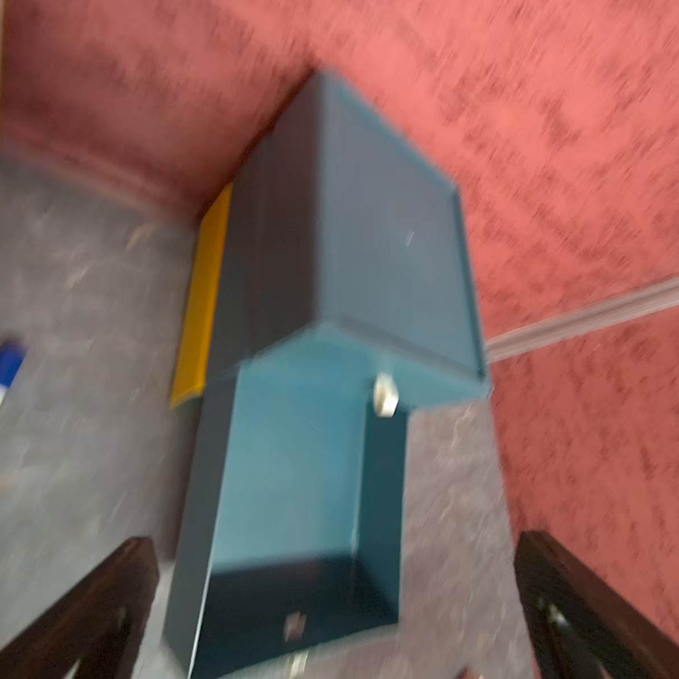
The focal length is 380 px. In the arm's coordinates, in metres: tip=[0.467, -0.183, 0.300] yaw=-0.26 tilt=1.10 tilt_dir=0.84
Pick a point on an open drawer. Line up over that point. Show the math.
Open drawer: pixel (285, 470)
Where the gripper would land: (84, 539)
Offset right in the image ≈ 0.132 m
Offset up in the image ≈ 0.051 m
Image right, in the arm's axes = (cos(yaw), sin(yaw)) = (cos(-0.26), sin(-0.26)) = (0.966, -0.257)
Image up, in the arm's axes = (-sin(yaw), cos(yaw)) = (0.257, 0.966)
Move = offset right × image right + offset up × image up = 0.132 × (0.966, -0.257) + 0.051 × (0.257, 0.966) = (0.141, 0.015) m
Goal = tip + move = (0.467, -0.183) + (0.141, 0.015) = (0.608, -0.168) m
Length of the move = √(0.141² + 0.015²) = 0.142 m
Lined up before moving (within 0.02 m)? 0.142 ≥ 0.02, so no
